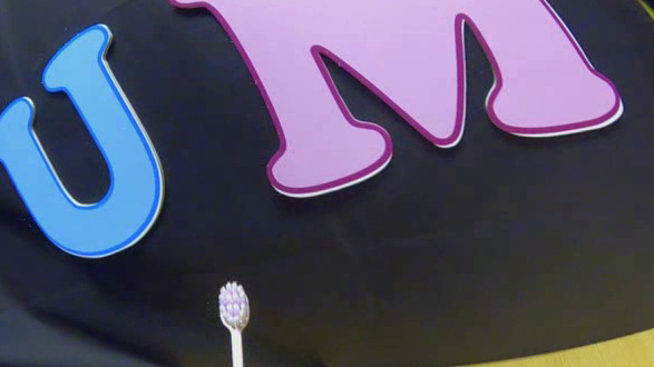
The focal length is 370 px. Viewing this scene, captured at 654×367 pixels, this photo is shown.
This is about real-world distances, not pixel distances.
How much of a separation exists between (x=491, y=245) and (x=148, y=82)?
1.351ft

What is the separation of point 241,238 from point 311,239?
0.273 ft

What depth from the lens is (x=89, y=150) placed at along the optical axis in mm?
377

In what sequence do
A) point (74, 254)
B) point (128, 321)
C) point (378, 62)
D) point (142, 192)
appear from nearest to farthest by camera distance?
1. point (378, 62)
2. point (142, 192)
3. point (74, 254)
4. point (128, 321)

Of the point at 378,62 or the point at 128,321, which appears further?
the point at 128,321

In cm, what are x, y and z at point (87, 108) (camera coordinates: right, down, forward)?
(-27.3, -12.4, 35.9)

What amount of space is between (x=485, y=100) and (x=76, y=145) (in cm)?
46.4

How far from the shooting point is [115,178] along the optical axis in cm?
38.3

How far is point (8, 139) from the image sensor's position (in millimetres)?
377

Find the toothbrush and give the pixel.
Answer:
[234, 365]

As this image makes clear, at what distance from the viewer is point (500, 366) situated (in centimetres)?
39.2

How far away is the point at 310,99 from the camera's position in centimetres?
33.2

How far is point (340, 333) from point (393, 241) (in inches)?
6.87

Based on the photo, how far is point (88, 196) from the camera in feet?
1.302

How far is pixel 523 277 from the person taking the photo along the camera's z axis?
1.171 ft

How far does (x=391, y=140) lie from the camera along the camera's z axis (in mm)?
336

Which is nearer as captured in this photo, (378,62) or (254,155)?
(378,62)

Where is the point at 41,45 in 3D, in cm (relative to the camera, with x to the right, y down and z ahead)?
(-34.8, -25.5, 34.4)
